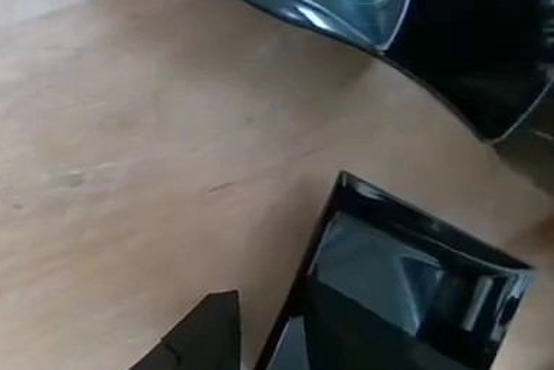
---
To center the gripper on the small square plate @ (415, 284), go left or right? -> Right.
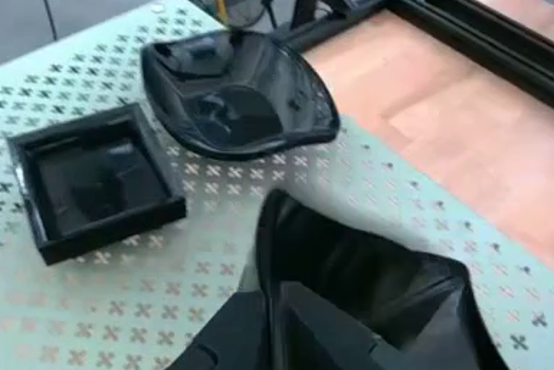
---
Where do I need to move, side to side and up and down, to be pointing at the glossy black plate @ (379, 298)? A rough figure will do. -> 6 cm right, 4 cm down.
